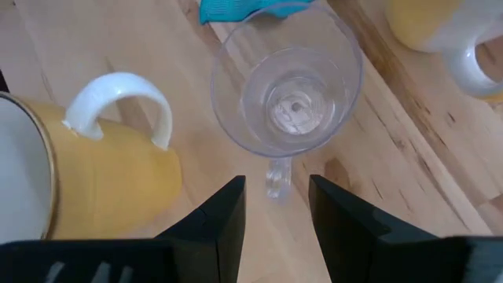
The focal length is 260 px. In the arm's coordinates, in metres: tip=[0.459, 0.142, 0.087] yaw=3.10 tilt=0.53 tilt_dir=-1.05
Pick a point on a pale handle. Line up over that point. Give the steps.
Pale handle: pixel (278, 177)
Spot straight below the gripper: (305, 176)
Gap right in the picture ≈ -0.020 m
Gap up in the picture ≈ -0.001 m
Picture right, in the arm's axes = (cos(yaw), sin(yaw)) = (cos(3.10), sin(3.10)) = (-0.999, 0.042)
Picture up, in the arm's axes = (-sin(yaw), cos(yaw)) = (-0.042, -0.999)
Move = gap right · picture right + gap up · picture up = -0.020 · (-0.999, 0.042) + (-0.001) · (-0.042, -0.999) = (0.020, 0.000) m
Goal = tip + move = (0.459, 0.142) + (0.020, 0.000) = (0.479, 0.142) m
Distance to move = √(0.020² + 0.000²) = 0.02000 m
Lined up before the move (within 0.02 m)? 0.02000 ≥ 0.02, so no
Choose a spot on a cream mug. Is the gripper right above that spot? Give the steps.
Cream mug: pixel (91, 176)
Spot straight below the gripper: (305, 176)
Gap right in the picture ≈ -0.093 m
Gap up in the picture ≈ 0.002 m
Picture right, in the arm's axes = (cos(yaw), sin(yaw)) = (cos(3.10), sin(3.10)) = (-0.999, 0.042)
Picture up, in the arm's axes = (-sin(yaw), cos(yaw)) = (-0.042, -0.999)
Move = gap right · picture right + gap up · picture up = -0.093 · (-0.999, 0.042) + 0.002 · (-0.042, -0.999) = (0.093, -0.006) m
Goal = tip + move = (0.459, 0.142) + (0.093, -0.006) = (0.552, 0.136) m
Distance to move = √(0.093² + (-0.006)²) = 0.093 m
Lined up (within 0.02 m)? 0.093 ≥ 0.02, so no
